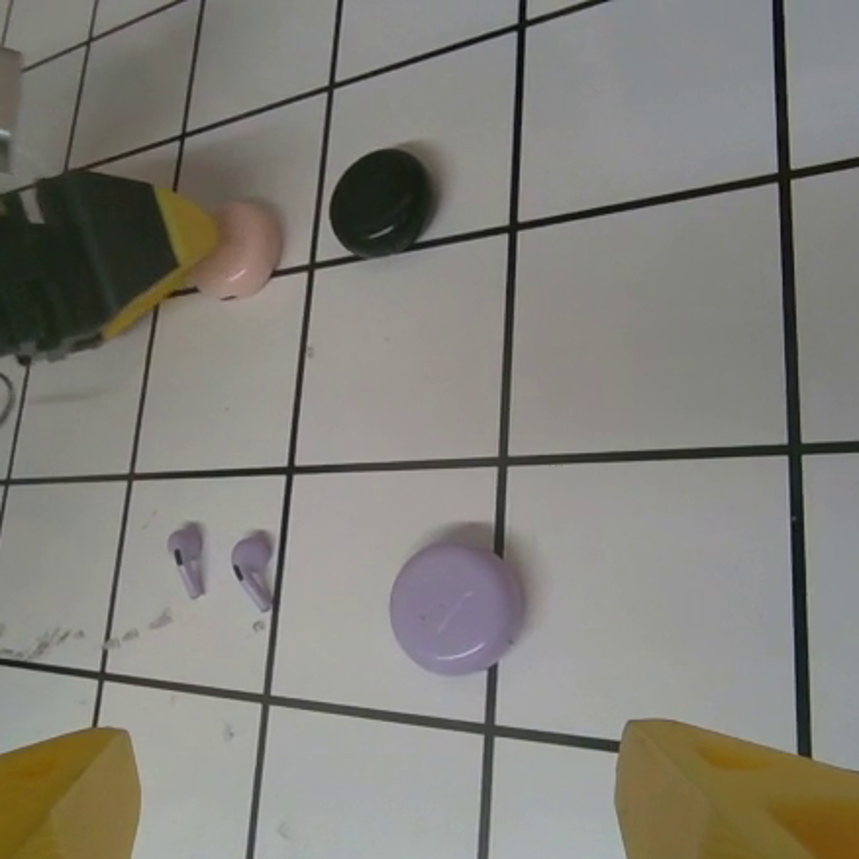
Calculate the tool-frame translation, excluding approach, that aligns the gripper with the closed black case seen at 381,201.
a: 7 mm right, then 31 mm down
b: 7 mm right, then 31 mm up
b: 7 mm right, then 31 mm up

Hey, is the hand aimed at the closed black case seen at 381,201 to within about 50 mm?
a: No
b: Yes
b: Yes

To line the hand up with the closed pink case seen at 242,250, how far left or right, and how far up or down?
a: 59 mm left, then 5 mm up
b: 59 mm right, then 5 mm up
a: 59 mm left, then 5 mm up

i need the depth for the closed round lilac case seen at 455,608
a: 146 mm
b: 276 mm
b: 276 mm

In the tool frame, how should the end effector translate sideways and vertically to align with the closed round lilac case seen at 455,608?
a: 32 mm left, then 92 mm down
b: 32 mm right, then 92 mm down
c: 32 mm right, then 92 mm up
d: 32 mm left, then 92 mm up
b: 32 mm right, then 92 mm down

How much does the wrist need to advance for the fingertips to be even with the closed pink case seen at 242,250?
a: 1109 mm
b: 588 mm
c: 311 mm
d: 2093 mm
c: 311 mm

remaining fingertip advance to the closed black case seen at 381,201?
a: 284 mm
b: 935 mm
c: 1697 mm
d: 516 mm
a: 284 mm

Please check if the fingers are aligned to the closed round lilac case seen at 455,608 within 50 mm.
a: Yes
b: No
b: No

